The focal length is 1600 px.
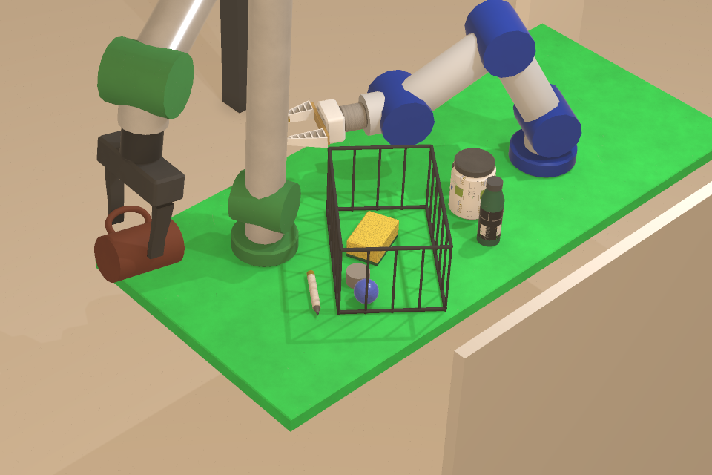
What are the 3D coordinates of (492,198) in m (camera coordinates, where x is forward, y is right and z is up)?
(2.866, 0.244, 0.070)

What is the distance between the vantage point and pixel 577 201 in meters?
3.04

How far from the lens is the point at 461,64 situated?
9.552 ft

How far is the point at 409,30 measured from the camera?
5171 millimetres

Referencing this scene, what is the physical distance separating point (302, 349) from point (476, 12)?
2.331 ft

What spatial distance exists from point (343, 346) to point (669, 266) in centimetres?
59.2

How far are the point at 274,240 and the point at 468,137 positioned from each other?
532 mm

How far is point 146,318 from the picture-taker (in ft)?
13.44

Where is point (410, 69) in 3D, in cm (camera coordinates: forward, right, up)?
(499.9, 17.1, 52.6)

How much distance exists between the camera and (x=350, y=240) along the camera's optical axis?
9.432 feet

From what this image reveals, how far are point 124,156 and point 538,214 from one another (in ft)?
3.34

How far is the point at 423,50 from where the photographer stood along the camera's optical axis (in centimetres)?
508.2

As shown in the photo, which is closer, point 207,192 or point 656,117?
point 656,117

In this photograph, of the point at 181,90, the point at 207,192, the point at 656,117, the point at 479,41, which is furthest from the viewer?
the point at 207,192

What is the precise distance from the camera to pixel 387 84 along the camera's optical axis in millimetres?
2964

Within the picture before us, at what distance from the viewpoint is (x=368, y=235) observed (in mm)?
2886

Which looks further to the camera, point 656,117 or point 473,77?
point 656,117
